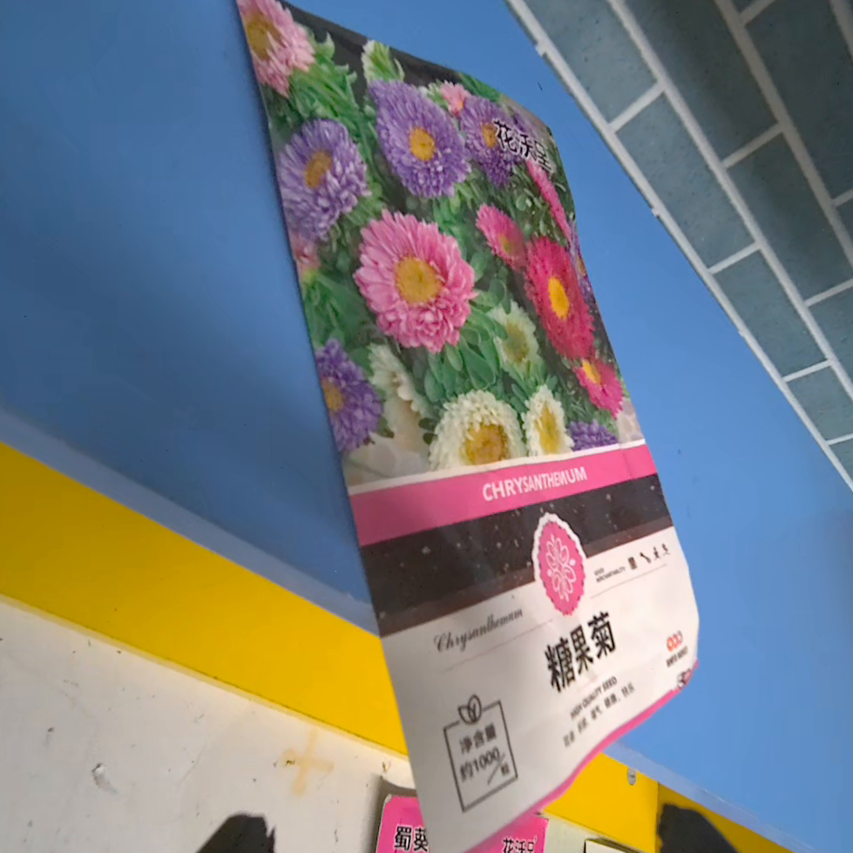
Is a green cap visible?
no
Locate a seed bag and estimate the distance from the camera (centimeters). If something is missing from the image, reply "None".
(457, 381), 14 centimetres
